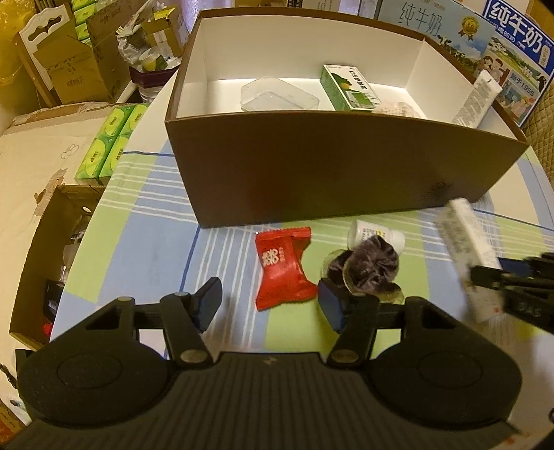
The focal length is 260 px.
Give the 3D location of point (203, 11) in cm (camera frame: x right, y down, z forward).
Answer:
(-8.4, -26.2, 23.8)

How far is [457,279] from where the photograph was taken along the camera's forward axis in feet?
0.69

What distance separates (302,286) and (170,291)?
10.5 centimetres

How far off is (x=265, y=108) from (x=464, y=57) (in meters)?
0.47

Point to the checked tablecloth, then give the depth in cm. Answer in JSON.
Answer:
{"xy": [145, 222], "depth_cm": 22.5}

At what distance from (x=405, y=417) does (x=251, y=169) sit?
153 millimetres

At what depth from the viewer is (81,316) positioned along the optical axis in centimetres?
17.2

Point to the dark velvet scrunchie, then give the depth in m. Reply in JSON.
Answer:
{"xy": [371, 268], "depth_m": 0.175}

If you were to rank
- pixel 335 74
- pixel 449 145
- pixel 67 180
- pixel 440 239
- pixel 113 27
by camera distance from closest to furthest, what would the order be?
pixel 449 145 → pixel 440 239 → pixel 335 74 → pixel 67 180 → pixel 113 27

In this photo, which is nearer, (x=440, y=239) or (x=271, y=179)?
(x=271, y=179)

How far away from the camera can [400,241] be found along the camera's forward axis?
0.20m

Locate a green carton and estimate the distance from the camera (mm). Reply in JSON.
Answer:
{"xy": [350, 87], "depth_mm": 300}

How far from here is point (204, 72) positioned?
0.29m

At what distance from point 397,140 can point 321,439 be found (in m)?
0.17

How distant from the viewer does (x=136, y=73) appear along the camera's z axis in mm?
778

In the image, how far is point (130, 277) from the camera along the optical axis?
0.20m

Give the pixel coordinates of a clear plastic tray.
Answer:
(277, 95)

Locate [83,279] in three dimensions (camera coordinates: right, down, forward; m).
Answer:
(-0.173, 0.055, 0.189)

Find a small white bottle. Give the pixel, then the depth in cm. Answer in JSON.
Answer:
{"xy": [376, 235], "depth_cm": 18.7}

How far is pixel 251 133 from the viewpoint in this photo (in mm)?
137

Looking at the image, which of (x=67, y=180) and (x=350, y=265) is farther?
(x=67, y=180)

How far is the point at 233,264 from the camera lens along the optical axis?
211mm

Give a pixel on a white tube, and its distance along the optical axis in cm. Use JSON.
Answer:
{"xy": [476, 100], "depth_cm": 21.0}
